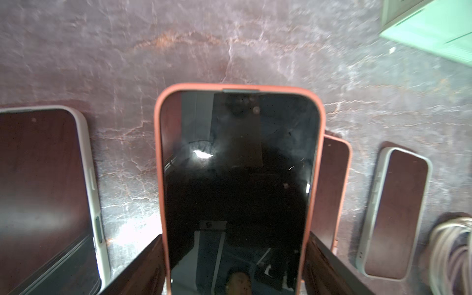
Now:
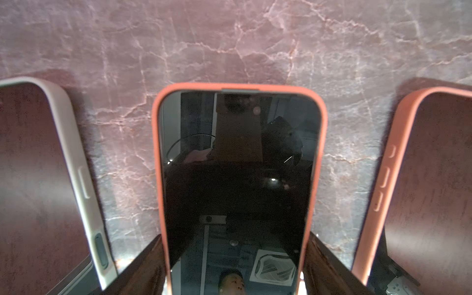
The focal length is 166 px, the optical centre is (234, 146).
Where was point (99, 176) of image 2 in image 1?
[101, 175]
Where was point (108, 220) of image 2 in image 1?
[104, 207]
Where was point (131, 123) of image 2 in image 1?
[130, 138]
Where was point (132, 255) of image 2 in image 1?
[120, 234]
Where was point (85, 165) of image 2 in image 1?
[93, 166]
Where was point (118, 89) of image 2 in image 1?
[123, 116]
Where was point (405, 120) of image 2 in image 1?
hidden
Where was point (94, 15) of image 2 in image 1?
[111, 69]
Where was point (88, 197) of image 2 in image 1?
[94, 189]
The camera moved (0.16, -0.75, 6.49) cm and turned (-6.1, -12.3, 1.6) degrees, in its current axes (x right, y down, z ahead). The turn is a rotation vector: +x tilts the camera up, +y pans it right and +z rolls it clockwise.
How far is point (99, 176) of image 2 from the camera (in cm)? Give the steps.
Same point in image 1: (101, 175)
Lens distortion: small
With the camera's turn undone = (101, 175) rotated by (6.1, 12.3, -1.6) degrees = (153, 157)
Disparity in x = 153 − 99 = 54 px
Pixels from centre = 153 − 234 = -81 px
Depth = (focal length × move right − pixels from centre × move ahead) / disparity = (166 × 0.16 − (-81) × 6.49) / 54 = (26.56 − (-525.69)) / 54 = 552.25 / 54 = 10.2 cm
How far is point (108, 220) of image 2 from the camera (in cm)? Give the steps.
Same point in image 1: (104, 207)
Lens distortion: small
With the camera's turn undone = (104, 207) rotated by (6.1, 12.3, -1.6) degrees = (158, 184)
Disparity in x = 158 − 108 = 50 px
Pixels from centre = 158 − 234 = -76 px
Depth = (focal length × move right − pixels from centre × move ahead) / disparity = (166 × 0.16 − (-76) × 6.49) / 50 = (26.56 − (-493.24)) / 50 = 519.8 / 50 = 10.4 cm
